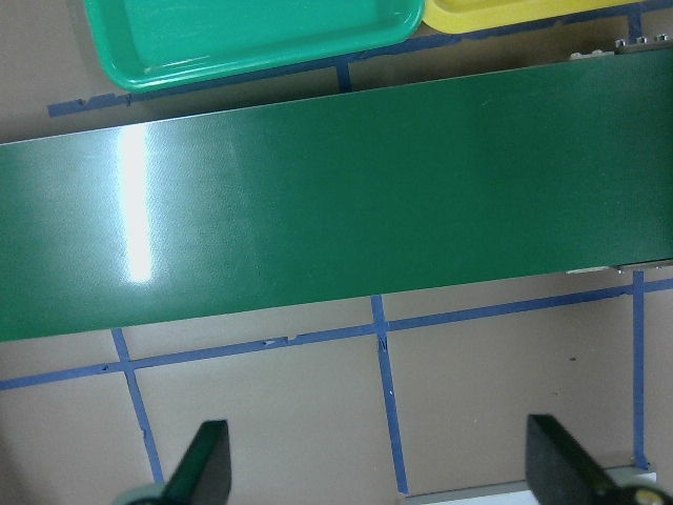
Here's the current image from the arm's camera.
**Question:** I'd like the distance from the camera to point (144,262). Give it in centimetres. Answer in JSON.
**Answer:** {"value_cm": 37}

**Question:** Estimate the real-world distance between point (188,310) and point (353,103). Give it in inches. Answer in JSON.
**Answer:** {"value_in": 8}

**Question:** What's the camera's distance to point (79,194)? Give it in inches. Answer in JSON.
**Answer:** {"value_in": 14}

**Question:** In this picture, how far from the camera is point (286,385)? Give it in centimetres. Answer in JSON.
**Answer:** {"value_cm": 47}

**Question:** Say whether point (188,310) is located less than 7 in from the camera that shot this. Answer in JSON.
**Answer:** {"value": false}

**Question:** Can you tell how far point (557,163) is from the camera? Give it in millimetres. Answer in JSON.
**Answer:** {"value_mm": 347}

